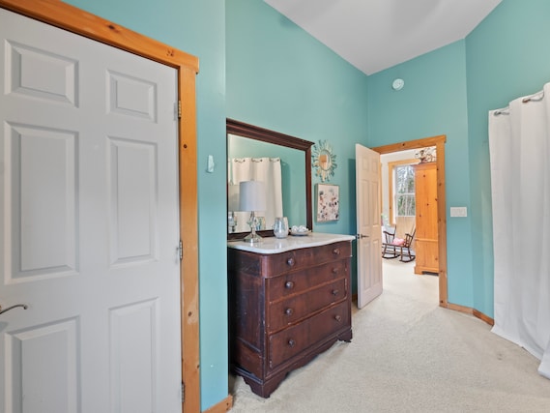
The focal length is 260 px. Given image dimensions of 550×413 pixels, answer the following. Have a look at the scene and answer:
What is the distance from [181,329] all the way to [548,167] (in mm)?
2863

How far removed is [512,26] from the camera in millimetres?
2443

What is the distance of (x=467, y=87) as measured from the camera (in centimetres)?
309

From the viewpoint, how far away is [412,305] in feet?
10.9

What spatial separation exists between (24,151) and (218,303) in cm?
118

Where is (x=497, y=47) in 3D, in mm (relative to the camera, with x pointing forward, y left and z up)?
(2625, -2272, 1618)

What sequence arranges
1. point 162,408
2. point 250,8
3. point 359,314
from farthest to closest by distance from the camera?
point 359,314
point 250,8
point 162,408

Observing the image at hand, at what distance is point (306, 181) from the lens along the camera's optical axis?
2942 millimetres

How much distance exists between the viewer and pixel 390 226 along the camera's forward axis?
6.98 meters

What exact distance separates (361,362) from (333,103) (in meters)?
2.89

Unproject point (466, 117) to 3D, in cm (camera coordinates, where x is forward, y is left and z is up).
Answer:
(309, -230, 107)

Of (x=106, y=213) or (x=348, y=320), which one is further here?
(x=348, y=320)

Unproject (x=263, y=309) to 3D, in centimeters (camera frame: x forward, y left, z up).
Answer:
(174, 7, -68)

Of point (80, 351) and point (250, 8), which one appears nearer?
point (80, 351)

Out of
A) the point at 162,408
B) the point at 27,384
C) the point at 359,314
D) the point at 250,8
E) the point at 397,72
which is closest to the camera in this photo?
the point at 27,384

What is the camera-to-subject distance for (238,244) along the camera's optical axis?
1.94 meters

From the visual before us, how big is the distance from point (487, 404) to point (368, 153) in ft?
8.93

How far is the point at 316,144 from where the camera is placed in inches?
123

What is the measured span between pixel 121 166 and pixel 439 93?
12.2ft

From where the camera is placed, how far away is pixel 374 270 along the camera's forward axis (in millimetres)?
3553

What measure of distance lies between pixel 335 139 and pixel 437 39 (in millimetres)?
1668

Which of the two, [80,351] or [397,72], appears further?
[397,72]

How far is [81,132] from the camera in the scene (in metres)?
1.16
